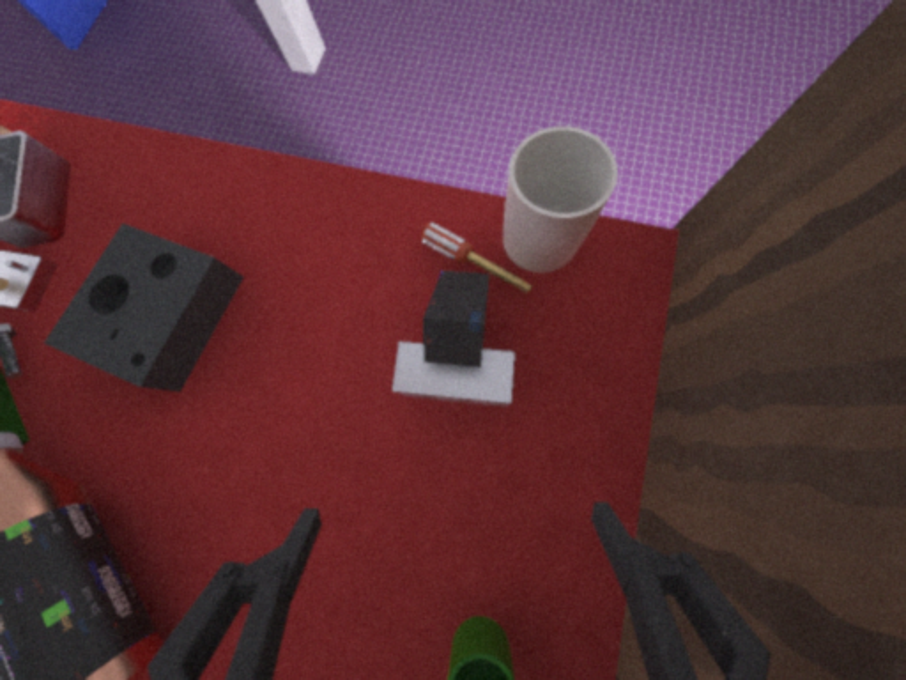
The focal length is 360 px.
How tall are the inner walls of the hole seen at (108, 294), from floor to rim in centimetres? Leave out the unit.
2.3

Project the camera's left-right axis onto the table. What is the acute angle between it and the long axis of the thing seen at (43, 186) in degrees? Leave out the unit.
79

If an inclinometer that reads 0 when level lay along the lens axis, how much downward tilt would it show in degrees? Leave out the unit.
76

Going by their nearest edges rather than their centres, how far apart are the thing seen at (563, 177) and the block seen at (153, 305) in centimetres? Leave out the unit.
24.9

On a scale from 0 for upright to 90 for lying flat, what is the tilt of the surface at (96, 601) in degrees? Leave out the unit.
19

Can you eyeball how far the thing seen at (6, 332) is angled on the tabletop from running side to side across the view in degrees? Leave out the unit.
57

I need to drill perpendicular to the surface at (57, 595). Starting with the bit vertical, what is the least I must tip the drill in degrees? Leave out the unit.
47

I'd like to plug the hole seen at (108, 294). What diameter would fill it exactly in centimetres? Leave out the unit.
3.6

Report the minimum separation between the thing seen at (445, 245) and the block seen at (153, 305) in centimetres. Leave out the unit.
17.5

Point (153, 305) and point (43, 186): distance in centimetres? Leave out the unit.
21.3

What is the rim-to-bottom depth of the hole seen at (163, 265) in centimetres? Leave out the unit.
1.3

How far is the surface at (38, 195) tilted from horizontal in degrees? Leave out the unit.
90

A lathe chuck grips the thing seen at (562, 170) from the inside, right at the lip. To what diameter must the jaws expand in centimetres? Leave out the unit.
6.7

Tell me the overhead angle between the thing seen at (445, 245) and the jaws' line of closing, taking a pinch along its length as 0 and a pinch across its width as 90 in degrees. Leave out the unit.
34

